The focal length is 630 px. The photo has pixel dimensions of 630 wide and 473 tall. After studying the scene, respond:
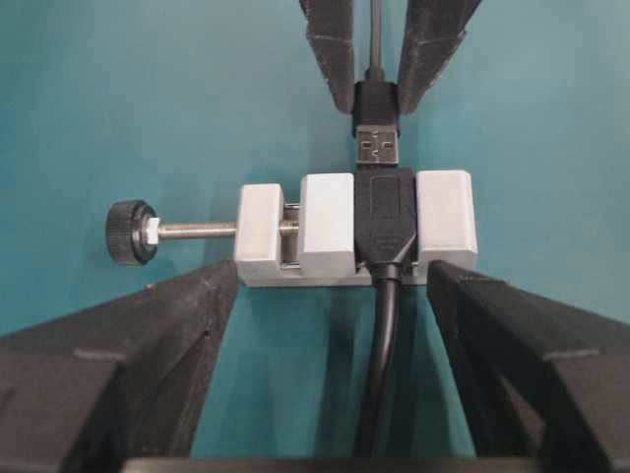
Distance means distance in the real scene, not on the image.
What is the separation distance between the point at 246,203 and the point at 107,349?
0.080 metres

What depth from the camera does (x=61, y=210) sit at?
20.4 centimetres

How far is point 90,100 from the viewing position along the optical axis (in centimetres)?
22.6

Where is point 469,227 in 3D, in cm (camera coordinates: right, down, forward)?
(4.0, -0.1, 15.4)

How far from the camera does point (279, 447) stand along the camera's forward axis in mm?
160

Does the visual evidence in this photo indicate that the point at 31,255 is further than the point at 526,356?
Yes

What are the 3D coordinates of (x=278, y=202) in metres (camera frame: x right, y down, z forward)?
(-0.007, -0.008, 0.171)

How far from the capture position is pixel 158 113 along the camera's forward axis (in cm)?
21.8

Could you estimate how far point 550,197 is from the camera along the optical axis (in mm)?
182

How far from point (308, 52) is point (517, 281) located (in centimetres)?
10.9

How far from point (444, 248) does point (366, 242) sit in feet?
0.062

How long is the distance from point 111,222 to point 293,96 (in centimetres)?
8.0

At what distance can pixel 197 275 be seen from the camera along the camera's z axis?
14.5 centimetres

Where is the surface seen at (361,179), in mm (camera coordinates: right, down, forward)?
(15, -14, 166)

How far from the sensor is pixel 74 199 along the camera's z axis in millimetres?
205

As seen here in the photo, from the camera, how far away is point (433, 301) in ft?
0.522

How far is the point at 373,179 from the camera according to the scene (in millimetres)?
165

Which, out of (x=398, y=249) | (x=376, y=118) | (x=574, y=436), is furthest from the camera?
(x=376, y=118)

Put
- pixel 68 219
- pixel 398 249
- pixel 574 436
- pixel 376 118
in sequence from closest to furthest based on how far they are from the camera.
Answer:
pixel 574 436 < pixel 398 249 < pixel 376 118 < pixel 68 219

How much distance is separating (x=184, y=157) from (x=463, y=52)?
0.331ft

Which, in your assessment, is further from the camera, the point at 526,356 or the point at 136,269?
the point at 136,269

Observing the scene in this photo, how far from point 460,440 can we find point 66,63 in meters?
0.192

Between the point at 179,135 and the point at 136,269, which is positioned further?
the point at 179,135
